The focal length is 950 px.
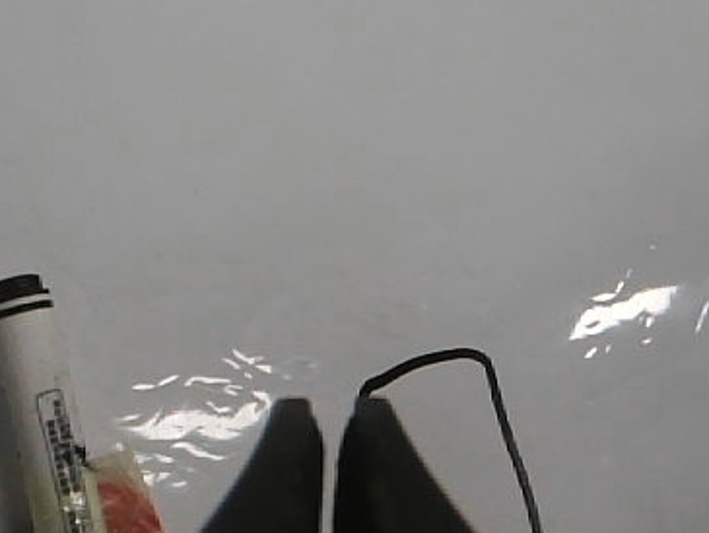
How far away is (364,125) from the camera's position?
28.9 cm

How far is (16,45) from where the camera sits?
0.245 meters

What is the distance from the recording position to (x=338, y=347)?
276 mm

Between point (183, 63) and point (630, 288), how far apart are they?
0.552 feet

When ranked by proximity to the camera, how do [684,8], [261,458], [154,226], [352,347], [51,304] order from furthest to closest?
[684,8], [352,347], [154,226], [51,304], [261,458]

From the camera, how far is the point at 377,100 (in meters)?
0.293

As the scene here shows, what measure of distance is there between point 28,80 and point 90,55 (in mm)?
18

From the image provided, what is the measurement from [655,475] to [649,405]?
0.073ft

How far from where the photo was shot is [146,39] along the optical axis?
0.261 m

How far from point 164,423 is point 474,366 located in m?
0.098

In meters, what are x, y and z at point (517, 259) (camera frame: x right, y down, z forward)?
(0.052, -0.002, 0.309)

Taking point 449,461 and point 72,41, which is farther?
point 449,461

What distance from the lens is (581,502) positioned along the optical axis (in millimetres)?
308

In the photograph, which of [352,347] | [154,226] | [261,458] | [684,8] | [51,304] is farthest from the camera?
[684,8]

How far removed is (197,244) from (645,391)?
16.1 cm

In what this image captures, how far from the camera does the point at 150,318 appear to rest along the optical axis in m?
0.252

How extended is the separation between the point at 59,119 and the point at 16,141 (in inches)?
0.49

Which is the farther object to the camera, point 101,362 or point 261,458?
point 101,362

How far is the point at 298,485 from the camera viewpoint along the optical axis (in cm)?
9.2

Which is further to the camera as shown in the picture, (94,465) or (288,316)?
(288,316)

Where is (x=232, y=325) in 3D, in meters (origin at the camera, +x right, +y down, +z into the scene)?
(-0.033, 0.016, 0.262)

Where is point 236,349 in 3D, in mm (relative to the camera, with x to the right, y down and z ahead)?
(-32, 22, 262)

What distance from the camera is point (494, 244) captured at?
0.305 meters
